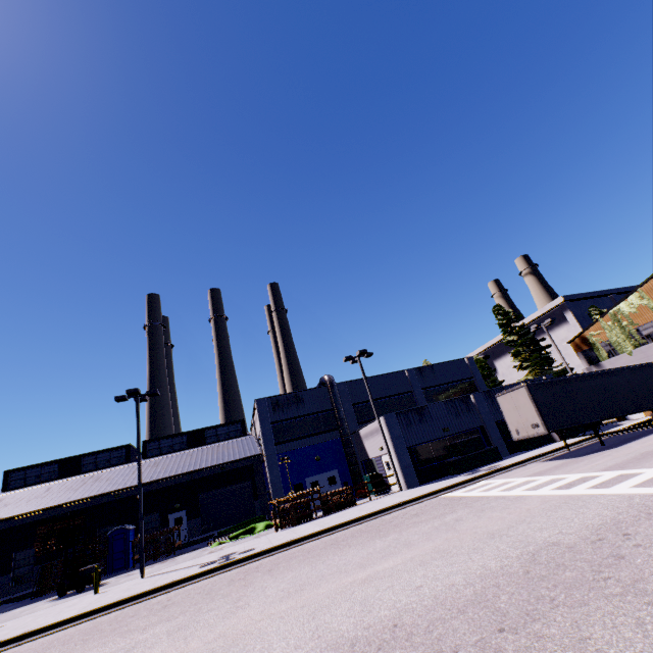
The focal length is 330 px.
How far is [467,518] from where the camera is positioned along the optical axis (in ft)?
36.4

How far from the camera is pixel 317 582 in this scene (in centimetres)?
905

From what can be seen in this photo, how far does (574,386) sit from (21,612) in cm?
3408

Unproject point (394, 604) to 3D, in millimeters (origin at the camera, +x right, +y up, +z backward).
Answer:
(1323, -5422, -6367)

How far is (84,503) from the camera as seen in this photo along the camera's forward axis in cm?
2967

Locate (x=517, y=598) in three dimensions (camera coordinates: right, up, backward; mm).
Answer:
(3113, -4424, -5312)

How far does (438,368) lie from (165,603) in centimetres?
3107

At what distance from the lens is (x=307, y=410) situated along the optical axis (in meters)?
30.8

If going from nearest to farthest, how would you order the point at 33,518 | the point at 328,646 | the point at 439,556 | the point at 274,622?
the point at 328,646
the point at 274,622
the point at 439,556
the point at 33,518

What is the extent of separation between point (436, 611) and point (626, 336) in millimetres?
31015

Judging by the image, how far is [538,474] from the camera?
15234 mm

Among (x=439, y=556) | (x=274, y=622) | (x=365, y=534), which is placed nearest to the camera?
(x=274, y=622)

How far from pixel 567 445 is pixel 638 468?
10254mm

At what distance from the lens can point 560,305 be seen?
4644cm

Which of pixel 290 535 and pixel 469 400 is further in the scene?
pixel 469 400

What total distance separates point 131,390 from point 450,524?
1842cm

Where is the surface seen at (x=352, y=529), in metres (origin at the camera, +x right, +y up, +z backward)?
(1.21, -9.45, -15.24)

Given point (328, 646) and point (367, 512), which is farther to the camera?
point (367, 512)

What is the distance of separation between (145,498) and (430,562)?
31.9 metres

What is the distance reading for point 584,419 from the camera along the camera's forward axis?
1839 cm

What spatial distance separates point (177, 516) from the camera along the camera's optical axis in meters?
30.9

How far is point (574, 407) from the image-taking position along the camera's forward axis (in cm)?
1864

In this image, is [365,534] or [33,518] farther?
[33,518]
